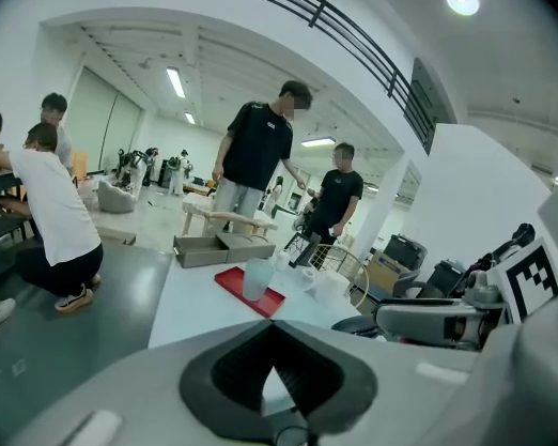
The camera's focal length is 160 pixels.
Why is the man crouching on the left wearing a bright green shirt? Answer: The man crouching on the left is actually wearing a white shirt, not a green one.
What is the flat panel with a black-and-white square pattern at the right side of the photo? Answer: It is a panel bearing a printed black-and-white marker.
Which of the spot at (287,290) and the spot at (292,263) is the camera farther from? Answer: spot at (292,263)
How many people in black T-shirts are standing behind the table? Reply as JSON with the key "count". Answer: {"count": 2}
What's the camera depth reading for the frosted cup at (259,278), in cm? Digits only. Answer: 37.9
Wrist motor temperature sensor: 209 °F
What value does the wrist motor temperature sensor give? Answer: 209 °F
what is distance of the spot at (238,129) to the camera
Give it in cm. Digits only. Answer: 112.1
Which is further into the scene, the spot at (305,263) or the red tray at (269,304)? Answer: spot at (305,263)
